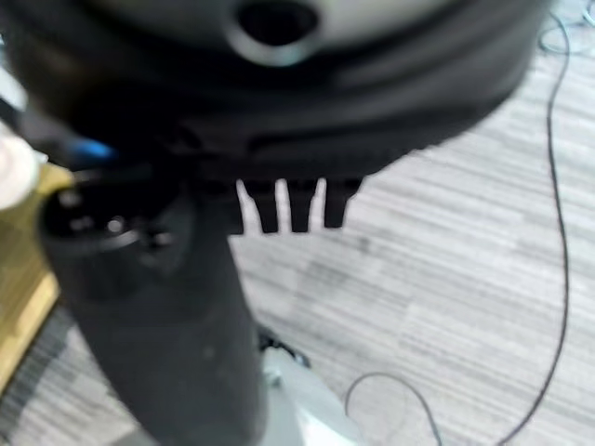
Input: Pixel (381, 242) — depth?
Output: 57.5 centimeters.
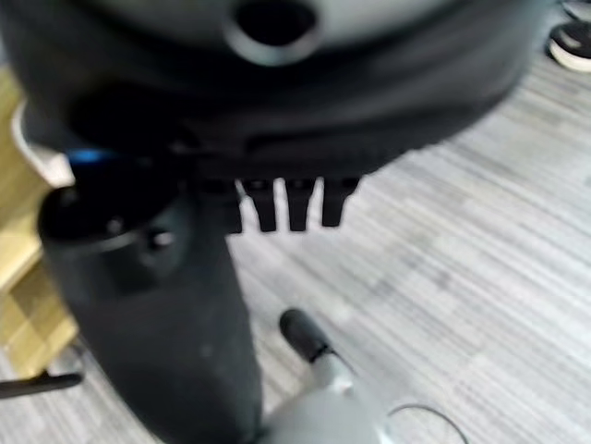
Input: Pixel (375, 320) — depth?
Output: 55.0 centimeters.
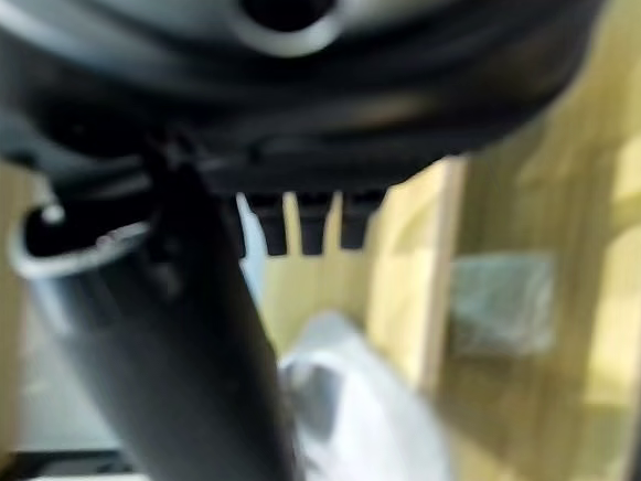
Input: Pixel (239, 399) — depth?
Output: 6.8 centimeters.
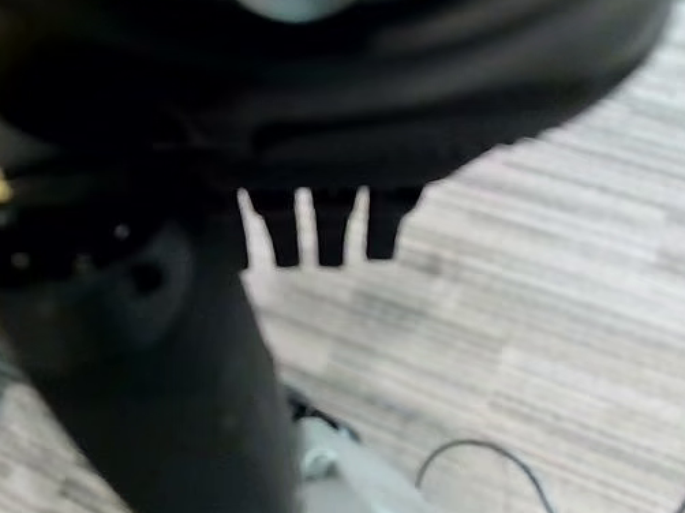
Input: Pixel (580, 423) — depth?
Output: 49.6 centimeters.
